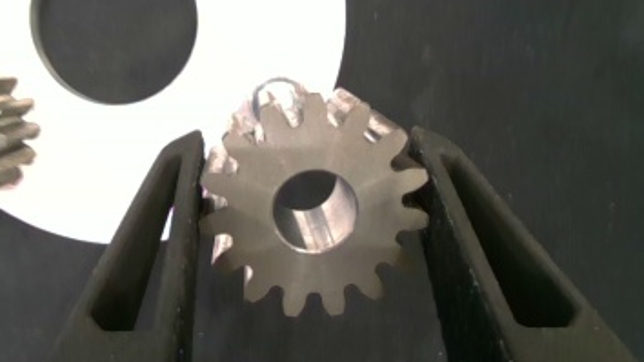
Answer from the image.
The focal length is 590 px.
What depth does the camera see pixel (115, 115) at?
6.7 in
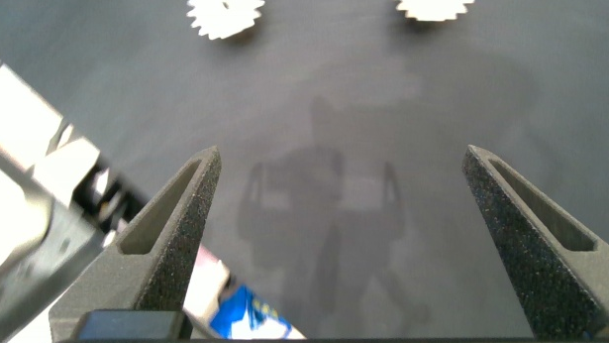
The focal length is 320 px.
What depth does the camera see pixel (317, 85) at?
9.6 in
